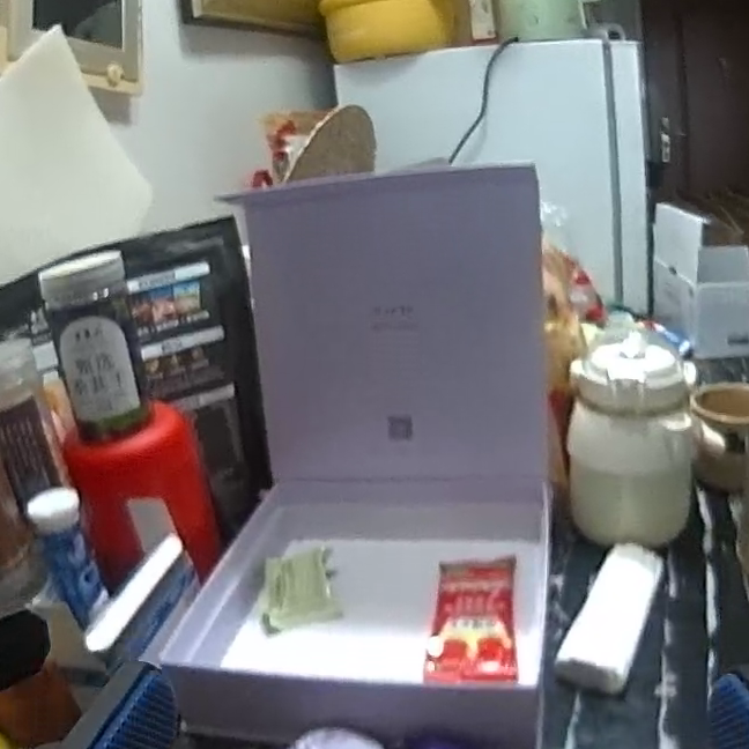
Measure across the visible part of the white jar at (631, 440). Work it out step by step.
Actual size ≈ 9.2 cm
Edge pixels: (568, 440), (694, 440)
Apparent size = 694 - 568 = 126 px
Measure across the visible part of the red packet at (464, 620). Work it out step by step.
Actual size ≈ 5.3 cm
Edge pixels: (434, 620), (513, 620)
Apparent size = 513 - 434 = 79 px
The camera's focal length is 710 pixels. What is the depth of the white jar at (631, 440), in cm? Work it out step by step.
Depth = focal length · actual size / apparent size = 710 · 9.2 / 126 = 51.8 cm
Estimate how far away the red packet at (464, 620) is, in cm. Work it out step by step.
Depth = focal length · actual size / apparent size = 710 · 5.3 / 79 = 47.6 cm
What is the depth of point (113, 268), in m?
0.40
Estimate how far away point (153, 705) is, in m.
0.10
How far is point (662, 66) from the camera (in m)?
3.27
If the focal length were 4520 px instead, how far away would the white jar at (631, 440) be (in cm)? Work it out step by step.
Depth = focal length · actual size / apparent size = 4520 · 9.2 / 126 = 330.0 cm
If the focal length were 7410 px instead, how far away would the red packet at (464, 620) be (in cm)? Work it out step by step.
Depth = focal length · actual size / apparent size = 7410 · 5.3 / 79 = 497.1 cm
